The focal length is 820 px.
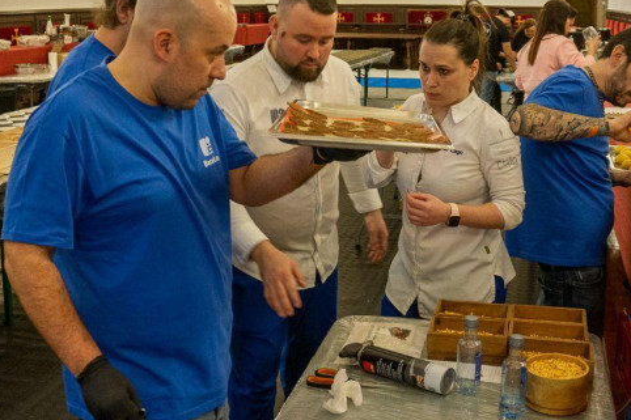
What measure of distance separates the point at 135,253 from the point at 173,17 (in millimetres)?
492

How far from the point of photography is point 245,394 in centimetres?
279

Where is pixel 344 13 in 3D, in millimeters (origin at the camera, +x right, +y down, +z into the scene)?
(750, -4991, 20567)

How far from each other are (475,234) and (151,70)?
136cm

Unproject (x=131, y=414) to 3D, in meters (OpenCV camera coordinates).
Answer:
(-0.35, 0.39, 1.63)

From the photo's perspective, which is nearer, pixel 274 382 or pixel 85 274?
pixel 85 274

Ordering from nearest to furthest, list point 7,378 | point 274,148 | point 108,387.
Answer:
point 108,387 → point 274,148 → point 7,378

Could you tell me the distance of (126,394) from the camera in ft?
5.33

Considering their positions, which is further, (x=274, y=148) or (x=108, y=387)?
(x=274, y=148)

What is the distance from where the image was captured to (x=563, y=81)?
2.95 metres

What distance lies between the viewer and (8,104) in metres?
8.87

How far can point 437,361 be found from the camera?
211 centimetres

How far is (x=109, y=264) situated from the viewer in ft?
5.65

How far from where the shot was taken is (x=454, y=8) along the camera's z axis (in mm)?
19548

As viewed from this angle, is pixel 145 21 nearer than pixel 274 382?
Yes

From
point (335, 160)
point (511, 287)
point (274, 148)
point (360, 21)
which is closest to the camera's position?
point (335, 160)

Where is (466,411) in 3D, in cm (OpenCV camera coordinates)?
(35, 46, 193)

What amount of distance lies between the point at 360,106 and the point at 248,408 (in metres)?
1.10

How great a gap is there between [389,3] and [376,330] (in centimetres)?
1882

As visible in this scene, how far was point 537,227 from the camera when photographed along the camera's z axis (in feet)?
10.1

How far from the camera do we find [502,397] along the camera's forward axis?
6.23 feet

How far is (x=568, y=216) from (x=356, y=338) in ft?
3.66

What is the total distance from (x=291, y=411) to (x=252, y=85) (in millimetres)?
1182
